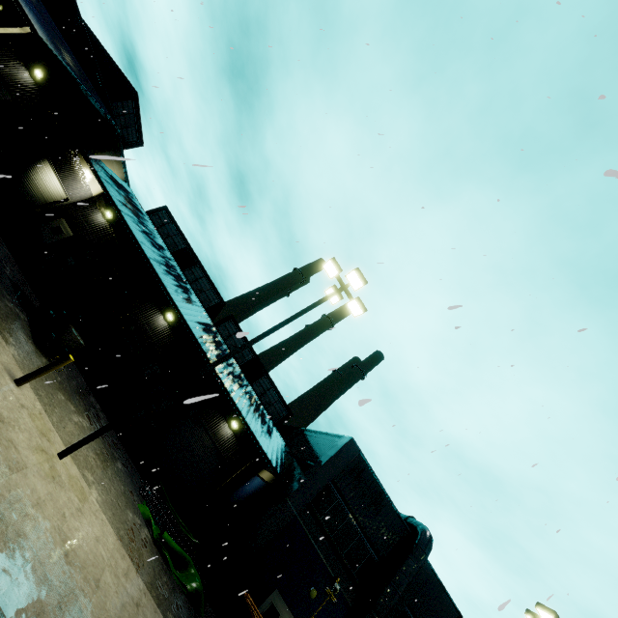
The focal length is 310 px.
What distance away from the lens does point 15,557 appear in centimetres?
433

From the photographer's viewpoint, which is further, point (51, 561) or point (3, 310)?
point (3, 310)

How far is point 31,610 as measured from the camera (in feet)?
13.3

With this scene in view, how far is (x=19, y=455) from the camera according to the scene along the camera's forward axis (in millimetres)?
5863

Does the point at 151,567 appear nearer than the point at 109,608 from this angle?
No

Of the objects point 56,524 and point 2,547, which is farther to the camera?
point 56,524

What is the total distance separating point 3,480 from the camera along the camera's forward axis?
5.00m

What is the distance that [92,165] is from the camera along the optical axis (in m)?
18.5

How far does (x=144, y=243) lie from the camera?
63.6 feet

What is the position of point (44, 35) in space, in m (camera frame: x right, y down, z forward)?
(-12.42, -12.87, 14.53)

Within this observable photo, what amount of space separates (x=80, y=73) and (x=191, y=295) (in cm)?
1460

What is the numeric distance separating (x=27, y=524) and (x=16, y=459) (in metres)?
1.34

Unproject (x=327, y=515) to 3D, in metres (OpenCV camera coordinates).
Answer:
(1.05, 11.51, 17.25)

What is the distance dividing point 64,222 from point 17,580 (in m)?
25.3

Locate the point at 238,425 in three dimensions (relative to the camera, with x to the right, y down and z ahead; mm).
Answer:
(-5380, 8820, 23422)

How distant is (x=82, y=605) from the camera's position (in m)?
5.11

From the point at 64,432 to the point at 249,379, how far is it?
61.8 ft

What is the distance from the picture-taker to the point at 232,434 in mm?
23094

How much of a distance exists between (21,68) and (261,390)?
2709 cm

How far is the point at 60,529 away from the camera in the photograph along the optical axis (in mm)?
5750

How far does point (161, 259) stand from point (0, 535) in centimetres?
1914

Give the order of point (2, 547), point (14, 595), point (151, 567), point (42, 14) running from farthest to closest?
point (42, 14) > point (151, 567) > point (2, 547) > point (14, 595)

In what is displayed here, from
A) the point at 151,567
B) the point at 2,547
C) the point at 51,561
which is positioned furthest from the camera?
the point at 151,567
